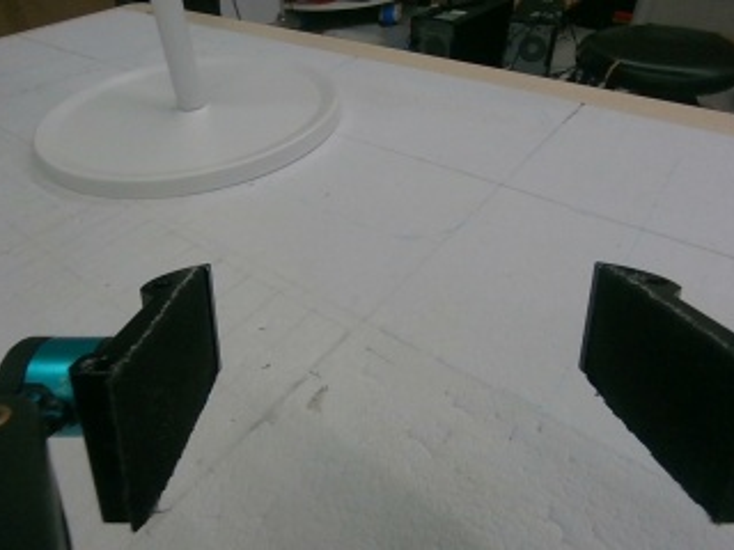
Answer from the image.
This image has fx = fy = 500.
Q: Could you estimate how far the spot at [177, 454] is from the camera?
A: 0.082 metres
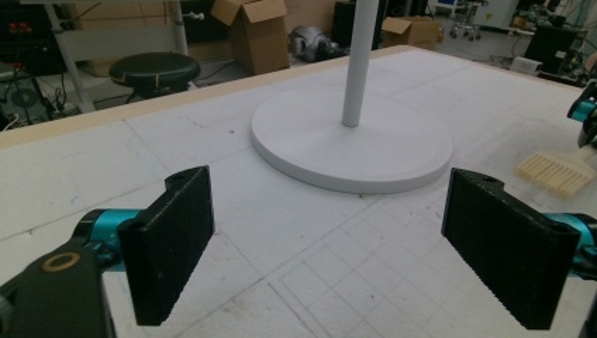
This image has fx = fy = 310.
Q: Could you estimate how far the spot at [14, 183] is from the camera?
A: 0.226 metres
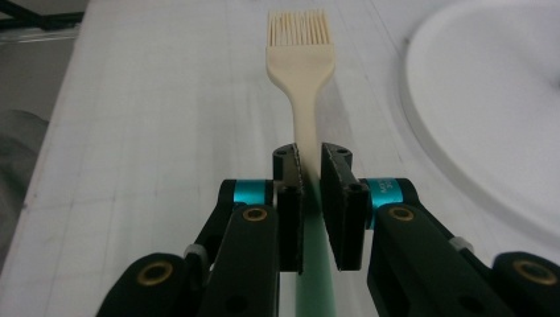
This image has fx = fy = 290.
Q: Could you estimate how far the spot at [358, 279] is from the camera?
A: 0.135 metres
